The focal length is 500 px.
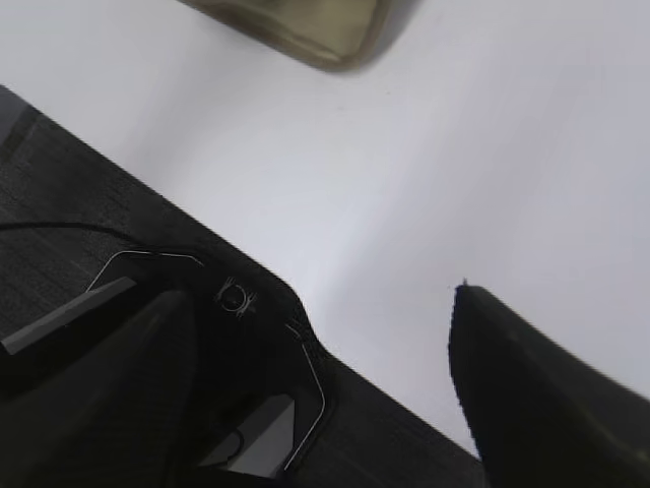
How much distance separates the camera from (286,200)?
0.371 metres

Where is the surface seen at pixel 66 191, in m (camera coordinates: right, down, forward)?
(-0.614, -0.080, 1.183)

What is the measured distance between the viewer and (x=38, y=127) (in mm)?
1212

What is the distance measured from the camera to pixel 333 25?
13.76 inches

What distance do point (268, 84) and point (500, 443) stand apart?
0.336 m

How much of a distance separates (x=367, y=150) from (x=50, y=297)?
3.479 feet

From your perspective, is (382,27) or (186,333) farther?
(382,27)

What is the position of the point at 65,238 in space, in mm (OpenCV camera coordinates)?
(-610, 30, 1170)

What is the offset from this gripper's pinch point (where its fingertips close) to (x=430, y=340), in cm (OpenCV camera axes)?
(7.2, 5.3, 22.1)

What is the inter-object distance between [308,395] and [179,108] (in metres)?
0.738

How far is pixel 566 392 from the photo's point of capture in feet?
0.248

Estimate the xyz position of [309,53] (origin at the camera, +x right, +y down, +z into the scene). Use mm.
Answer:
(-13, -129, 374)

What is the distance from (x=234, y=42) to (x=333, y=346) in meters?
0.246

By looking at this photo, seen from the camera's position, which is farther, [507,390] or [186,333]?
[186,333]

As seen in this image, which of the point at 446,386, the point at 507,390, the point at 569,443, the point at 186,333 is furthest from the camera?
the point at 446,386

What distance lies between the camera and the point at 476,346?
0.104 meters

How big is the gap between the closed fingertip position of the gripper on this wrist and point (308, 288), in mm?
240

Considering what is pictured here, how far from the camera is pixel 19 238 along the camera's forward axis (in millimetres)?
1188

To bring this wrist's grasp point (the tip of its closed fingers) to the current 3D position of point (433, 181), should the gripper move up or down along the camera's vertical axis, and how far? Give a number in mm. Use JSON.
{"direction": "up", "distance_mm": 57}

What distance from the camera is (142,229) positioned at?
114.5 centimetres

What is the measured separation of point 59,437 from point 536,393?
6.9cm

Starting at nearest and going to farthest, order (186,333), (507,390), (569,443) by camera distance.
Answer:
1. (569,443)
2. (507,390)
3. (186,333)

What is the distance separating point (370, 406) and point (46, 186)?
0.900 m

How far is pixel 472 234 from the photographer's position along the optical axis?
0.347 m

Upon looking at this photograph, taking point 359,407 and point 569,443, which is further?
point 359,407

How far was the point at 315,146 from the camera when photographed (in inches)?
14.70

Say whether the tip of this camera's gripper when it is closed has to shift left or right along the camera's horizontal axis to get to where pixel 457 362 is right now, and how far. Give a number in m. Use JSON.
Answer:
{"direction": "right", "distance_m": 0.031}
